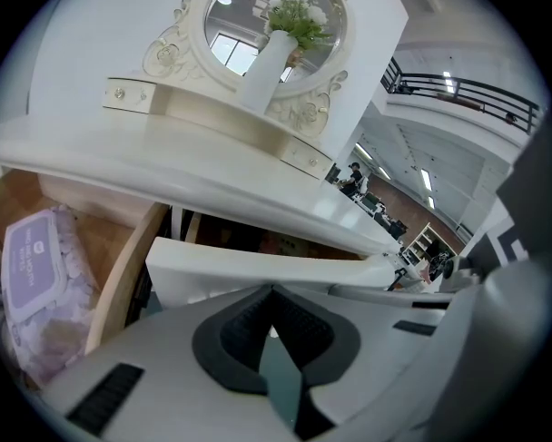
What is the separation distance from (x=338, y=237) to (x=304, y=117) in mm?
439

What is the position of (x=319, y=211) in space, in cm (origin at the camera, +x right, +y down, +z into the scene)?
(5.2, -1.2, 16.0)

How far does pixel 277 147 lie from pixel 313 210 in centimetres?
30.7

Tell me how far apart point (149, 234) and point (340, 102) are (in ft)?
2.144

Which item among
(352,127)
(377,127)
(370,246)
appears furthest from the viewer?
(377,127)

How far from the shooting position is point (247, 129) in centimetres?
35.1

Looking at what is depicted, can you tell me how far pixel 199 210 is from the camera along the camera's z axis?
0.331 feet

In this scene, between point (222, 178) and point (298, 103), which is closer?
point (222, 178)

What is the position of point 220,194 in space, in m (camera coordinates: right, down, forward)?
(-0.042, -0.020, 0.098)

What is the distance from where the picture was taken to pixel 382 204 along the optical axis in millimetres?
4447

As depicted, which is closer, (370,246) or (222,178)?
(222,178)

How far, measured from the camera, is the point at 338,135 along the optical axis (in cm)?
48.4

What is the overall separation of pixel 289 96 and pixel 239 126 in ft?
0.627

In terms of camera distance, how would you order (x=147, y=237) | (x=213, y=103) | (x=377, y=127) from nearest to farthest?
(x=147, y=237) → (x=213, y=103) → (x=377, y=127)

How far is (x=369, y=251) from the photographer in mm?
191

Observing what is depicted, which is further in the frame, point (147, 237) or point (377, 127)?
point (377, 127)

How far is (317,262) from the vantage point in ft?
0.435

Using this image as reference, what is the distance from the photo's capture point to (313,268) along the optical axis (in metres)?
0.127

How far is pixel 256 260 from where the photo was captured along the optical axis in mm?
111

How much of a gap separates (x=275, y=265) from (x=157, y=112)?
44.8 centimetres

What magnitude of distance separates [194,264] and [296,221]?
9.5 centimetres

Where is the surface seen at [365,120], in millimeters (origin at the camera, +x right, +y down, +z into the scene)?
(2359, -2573, 2700)

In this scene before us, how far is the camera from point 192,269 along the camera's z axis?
0.089 m
